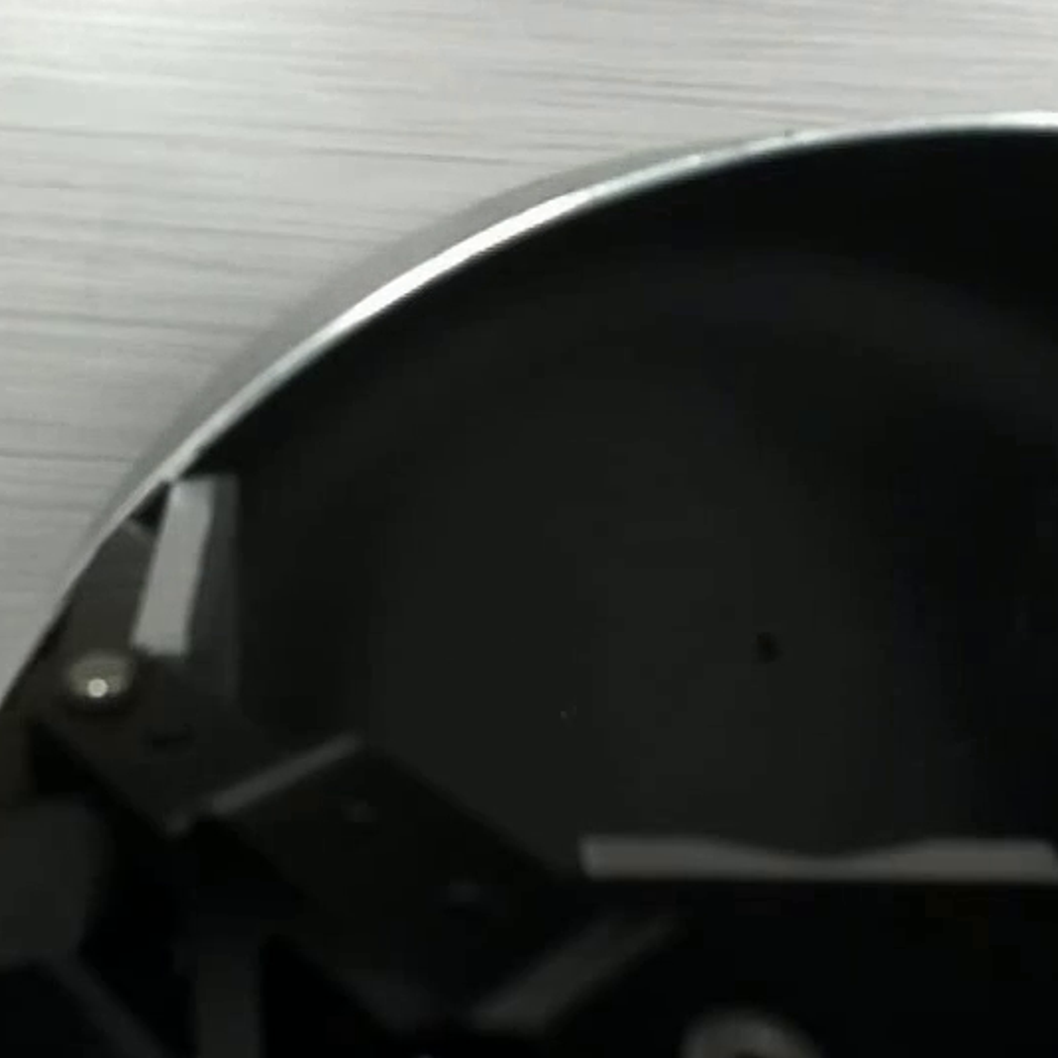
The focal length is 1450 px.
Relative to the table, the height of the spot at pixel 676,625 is 1.9 inches.
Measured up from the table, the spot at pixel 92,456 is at 0.0 inches.
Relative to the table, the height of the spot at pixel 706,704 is 1.9 inches.
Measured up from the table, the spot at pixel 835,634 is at 1.9 inches.
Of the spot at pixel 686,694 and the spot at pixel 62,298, the spot at pixel 62,298 is lower.
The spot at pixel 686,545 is 1.9 inches above the table.
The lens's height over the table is 10.3 inches.
